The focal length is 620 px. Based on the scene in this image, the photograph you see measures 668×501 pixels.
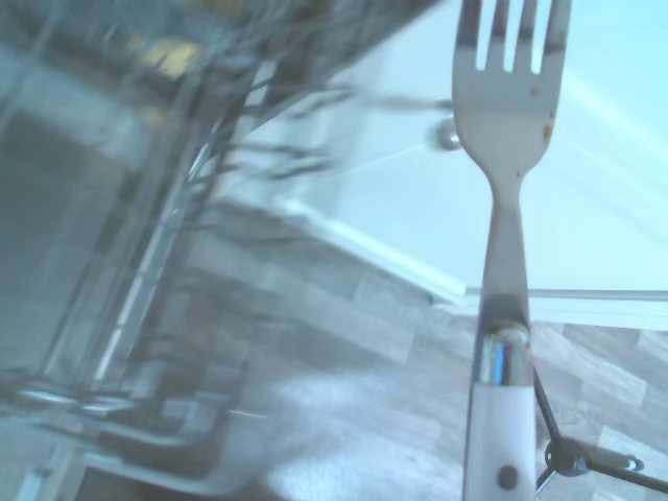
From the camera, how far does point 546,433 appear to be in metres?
1.24

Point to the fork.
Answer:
[506, 198]
